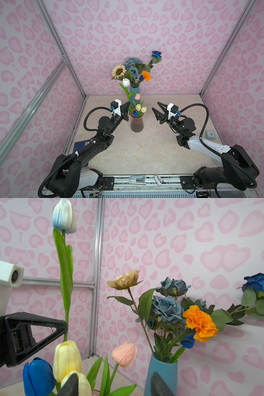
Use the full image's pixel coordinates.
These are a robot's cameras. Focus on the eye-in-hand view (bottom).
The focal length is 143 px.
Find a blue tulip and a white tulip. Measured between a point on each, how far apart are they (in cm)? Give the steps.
Blue tulip: pixel (37, 378), depth: about 16.3 cm
White tulip: pixel (64, 215), depth: about 19.6 cm
Offset in the image plane: about 19.3 cm
Depth offset = 19.6 - 16.3 = 3.3 cm
Straight-line distance = sqrt(offset in the image plane^2 + depth offset^2) = sqrt(19.3^2 + 3.3^2) = 19.6 cm
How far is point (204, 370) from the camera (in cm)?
45.8
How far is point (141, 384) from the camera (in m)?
0.640
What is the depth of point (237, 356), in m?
0.401
